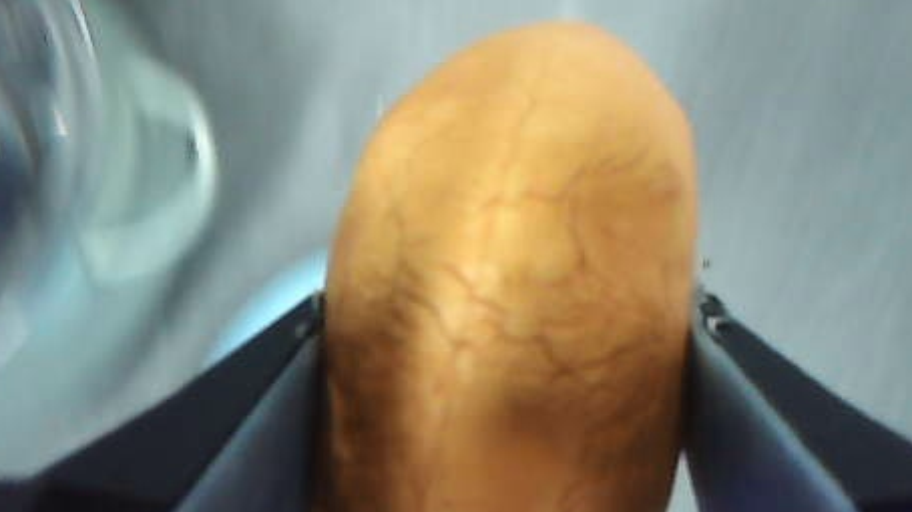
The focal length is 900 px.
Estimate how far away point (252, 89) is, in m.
0.456
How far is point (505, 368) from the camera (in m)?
0.093
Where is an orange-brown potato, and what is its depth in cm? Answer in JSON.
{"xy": [513, 268], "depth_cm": 9.5}
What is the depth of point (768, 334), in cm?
44.9
